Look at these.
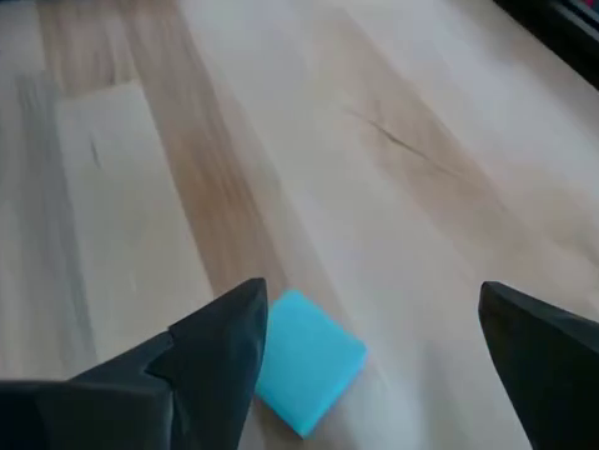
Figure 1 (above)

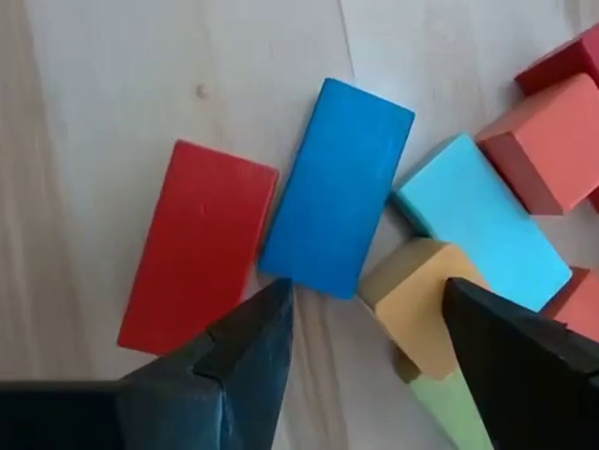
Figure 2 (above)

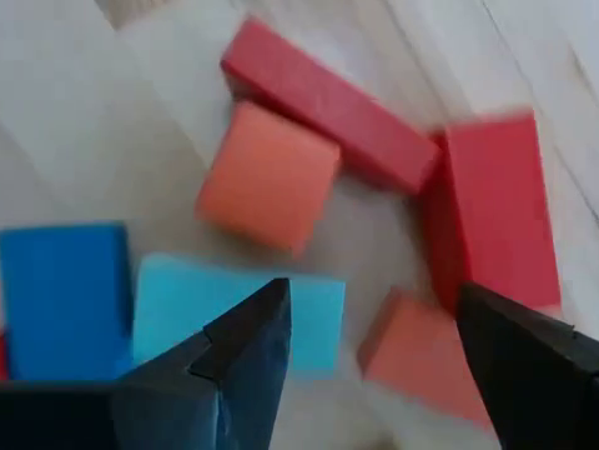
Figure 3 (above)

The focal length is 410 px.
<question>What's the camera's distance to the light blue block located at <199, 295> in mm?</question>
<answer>around 122 millimetres</answer>
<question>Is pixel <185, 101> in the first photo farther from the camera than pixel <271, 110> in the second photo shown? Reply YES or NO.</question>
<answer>YES</answer>
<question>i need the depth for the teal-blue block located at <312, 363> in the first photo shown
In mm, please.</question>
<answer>around 126 millimetres</answer>
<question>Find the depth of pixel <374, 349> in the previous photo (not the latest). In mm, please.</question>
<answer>around 130 millimetres</answer>
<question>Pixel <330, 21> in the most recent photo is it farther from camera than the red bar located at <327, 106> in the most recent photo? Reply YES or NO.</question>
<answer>YES</answer>
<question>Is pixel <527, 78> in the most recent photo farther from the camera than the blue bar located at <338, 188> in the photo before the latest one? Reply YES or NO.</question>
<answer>YES</answer>
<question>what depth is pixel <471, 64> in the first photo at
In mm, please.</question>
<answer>around 221 millimetres</answer>
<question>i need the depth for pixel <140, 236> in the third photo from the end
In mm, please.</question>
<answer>around 175 millimetres</answer>
